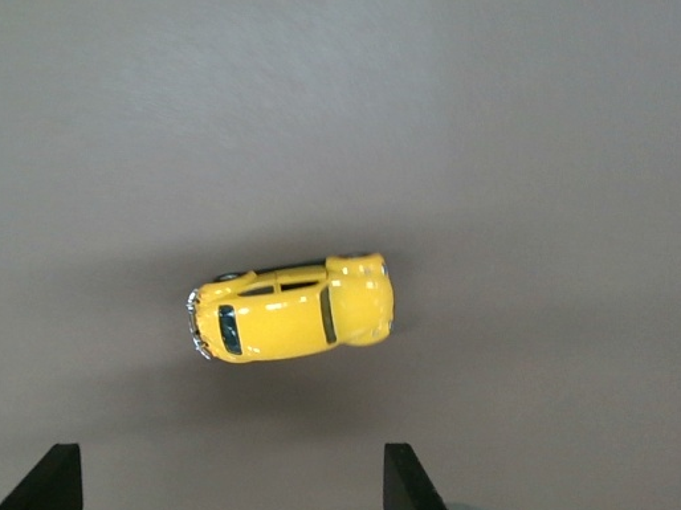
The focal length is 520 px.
To be in line with the yellow beetle car, the fingertips should slide three centimetres right.
Measured along the approach axis, the fingertips are short of the yellow beetle car by nine centimetres.
The gripper's vertical error to the yellow beetle car, expressed in its own frame, is three centimetres up.
